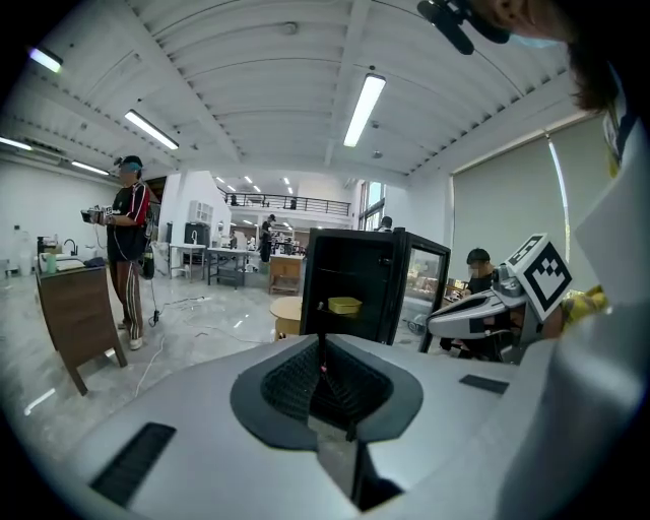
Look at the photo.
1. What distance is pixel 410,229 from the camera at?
Close to 116.2 in.
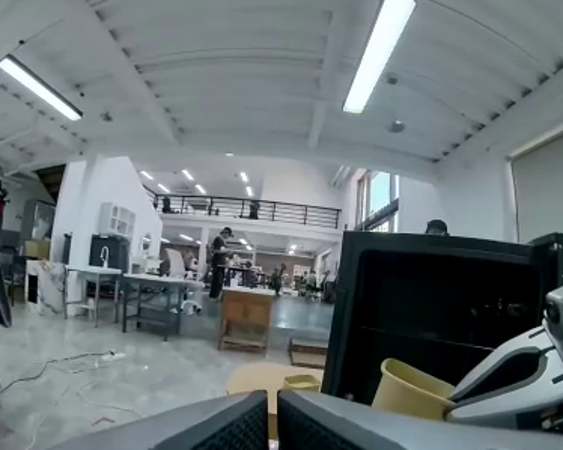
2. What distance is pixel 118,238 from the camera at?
Close to 117.4 in.
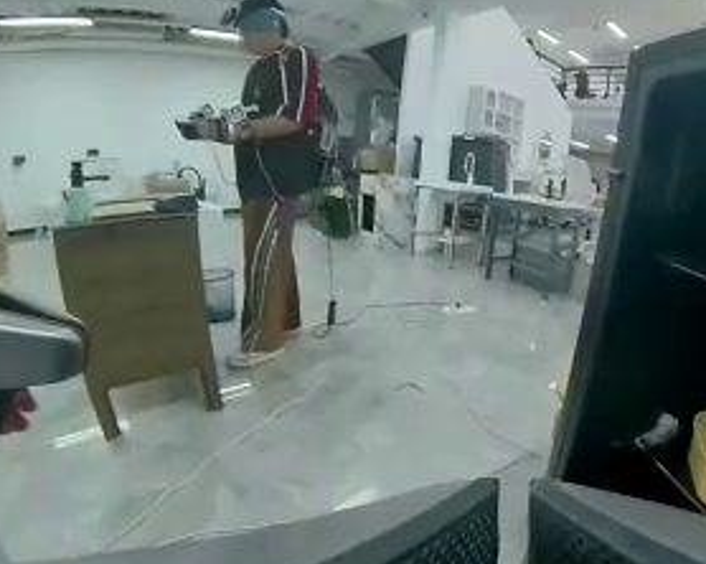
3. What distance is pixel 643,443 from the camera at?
Close to 11.7 in.
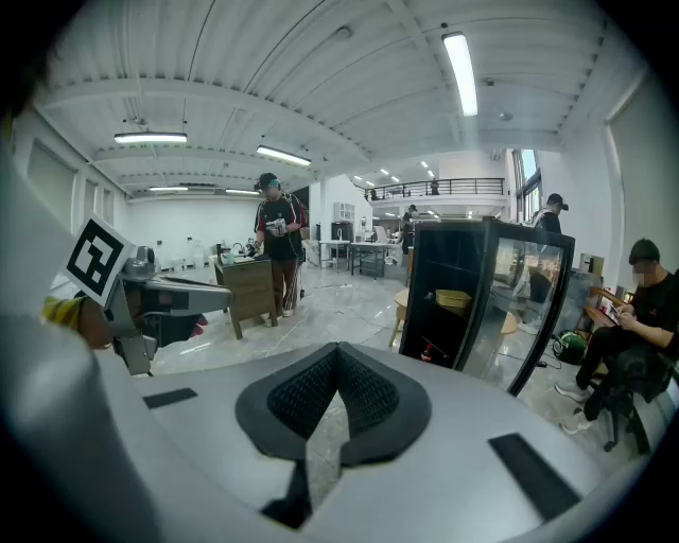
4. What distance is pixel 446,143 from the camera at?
Close to 81.9 in.
